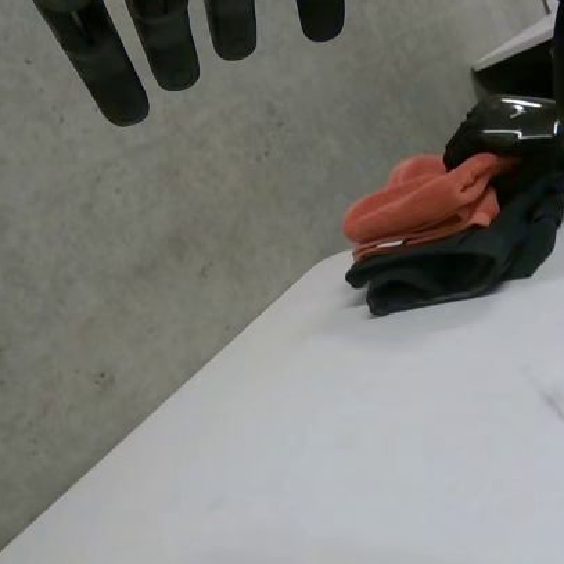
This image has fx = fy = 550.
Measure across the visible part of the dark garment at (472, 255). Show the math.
Actual size ≈ 23.8 cm
Edges: (367, 303), (562, 215)
Size in the image = √((562 − 367)² + (303 − 215)²) = 214 px
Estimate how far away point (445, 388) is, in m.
0.430
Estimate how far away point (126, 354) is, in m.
0.672
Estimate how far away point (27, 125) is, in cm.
63.5
